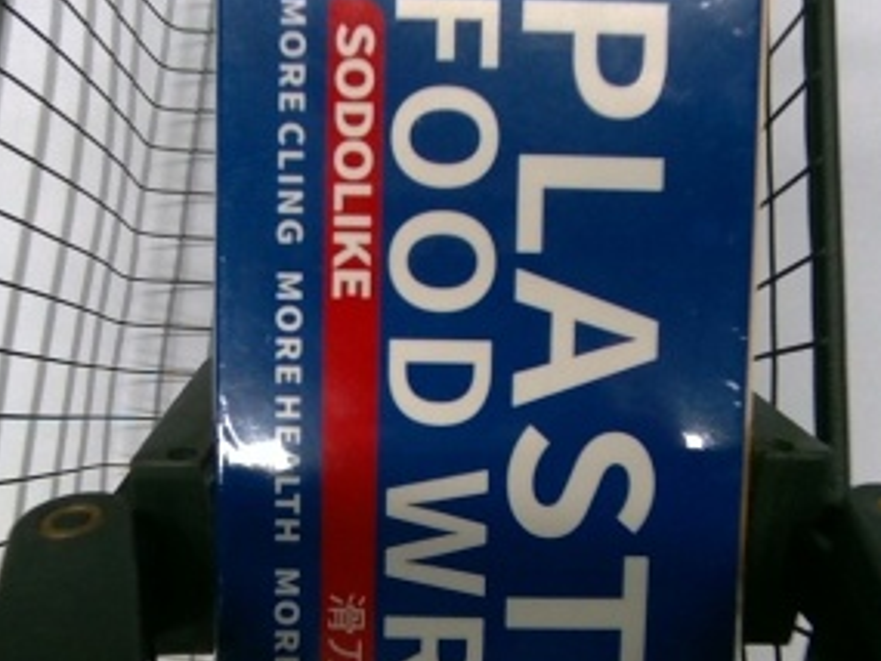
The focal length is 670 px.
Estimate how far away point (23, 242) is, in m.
0.20
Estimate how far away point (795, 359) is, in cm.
16.9
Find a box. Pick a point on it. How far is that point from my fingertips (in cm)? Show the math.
Where the fingertips would meet: at (447, 394), depth ≈ 11.2 cm
Box: at (483, 344), depth ≈ 5.7 cm
Forward = object depth - fingertip depth = 5.7 - 11.2 = -5.5 cm
Right of the fingertips ≈ -0.1 cm
Down from the fingertips ≈ -0.8 cm
Total distance = √(forward² + right² + down²) = √((-5.5)² + (-0.1)² + (-0.8)²) = 5.6 cm
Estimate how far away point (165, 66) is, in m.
0.20
